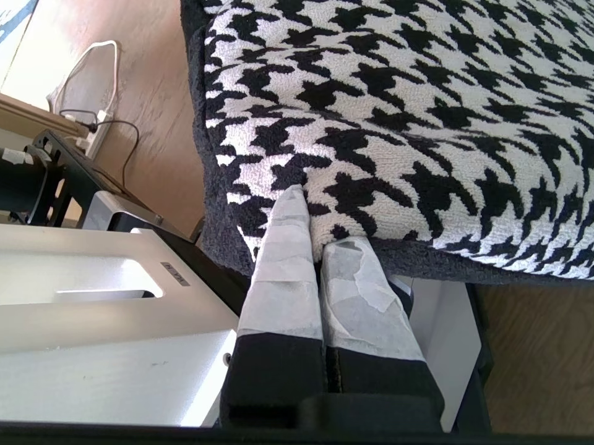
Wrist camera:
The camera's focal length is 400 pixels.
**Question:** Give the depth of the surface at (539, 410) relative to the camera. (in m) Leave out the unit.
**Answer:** 0.645

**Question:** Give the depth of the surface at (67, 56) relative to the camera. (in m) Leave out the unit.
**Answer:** 1.632

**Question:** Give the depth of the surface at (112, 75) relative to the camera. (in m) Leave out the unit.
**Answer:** 1.427

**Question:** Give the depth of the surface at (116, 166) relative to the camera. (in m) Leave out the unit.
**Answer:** 1.348

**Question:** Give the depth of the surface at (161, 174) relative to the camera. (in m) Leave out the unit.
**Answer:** 1.218

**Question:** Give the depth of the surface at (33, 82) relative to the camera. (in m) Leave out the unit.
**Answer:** 1.774

